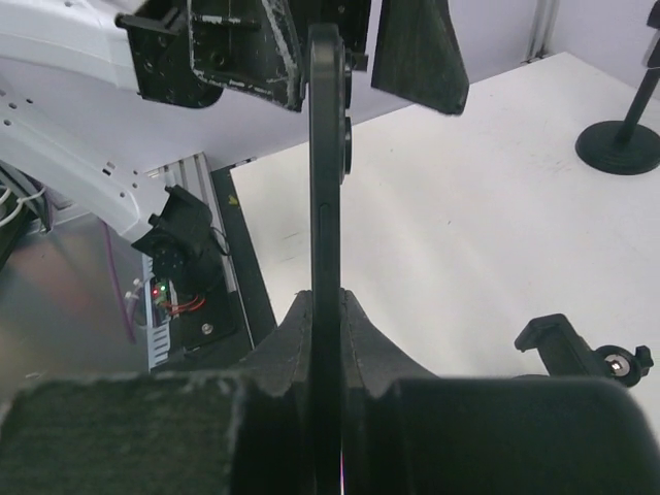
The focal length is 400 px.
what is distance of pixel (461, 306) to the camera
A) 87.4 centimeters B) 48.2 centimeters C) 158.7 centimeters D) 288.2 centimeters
B
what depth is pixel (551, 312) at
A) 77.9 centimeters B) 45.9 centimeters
B
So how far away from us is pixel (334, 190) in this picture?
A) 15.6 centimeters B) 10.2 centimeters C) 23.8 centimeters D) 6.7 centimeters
B
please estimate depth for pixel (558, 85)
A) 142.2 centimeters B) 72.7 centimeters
B
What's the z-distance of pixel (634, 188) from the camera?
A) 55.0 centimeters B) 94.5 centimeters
A
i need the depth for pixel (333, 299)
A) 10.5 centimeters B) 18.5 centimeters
A
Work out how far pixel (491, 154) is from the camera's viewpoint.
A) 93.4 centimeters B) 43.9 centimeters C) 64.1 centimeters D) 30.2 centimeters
C
